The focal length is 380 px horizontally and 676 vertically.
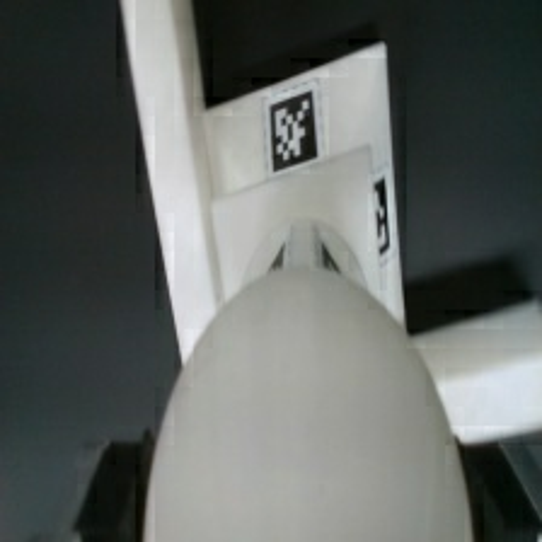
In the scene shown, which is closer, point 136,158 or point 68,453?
point 136,158

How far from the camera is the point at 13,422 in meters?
0.231

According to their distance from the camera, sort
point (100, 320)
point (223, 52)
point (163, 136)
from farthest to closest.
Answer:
point (100, 320)
point (223, 52)
point (163, 136)

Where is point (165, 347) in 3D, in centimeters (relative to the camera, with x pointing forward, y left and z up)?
(21.3, 6.1, -2.5)

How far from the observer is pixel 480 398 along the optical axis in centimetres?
17.0

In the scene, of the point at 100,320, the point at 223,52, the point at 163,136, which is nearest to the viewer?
the point at 163,136

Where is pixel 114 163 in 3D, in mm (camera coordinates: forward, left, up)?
(197, 82, 30)

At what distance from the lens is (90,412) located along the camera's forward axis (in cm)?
22.5

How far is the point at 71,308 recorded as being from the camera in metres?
0.214

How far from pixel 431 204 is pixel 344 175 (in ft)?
0.266

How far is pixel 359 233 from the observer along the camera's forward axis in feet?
0.421

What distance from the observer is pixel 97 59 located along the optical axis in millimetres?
188

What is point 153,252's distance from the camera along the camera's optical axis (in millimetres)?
204

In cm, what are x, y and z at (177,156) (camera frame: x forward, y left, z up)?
(16.1, 4.1, 2.6)

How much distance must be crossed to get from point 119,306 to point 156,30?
95 mm

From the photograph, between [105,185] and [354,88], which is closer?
[354,88]

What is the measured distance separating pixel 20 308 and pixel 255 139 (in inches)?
5.87

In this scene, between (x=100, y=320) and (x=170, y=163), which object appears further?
(x=100, y=320)

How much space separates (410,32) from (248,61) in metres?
0.075

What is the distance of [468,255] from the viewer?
0.189m

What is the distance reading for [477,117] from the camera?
0.178 metres

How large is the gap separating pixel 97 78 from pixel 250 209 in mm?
107
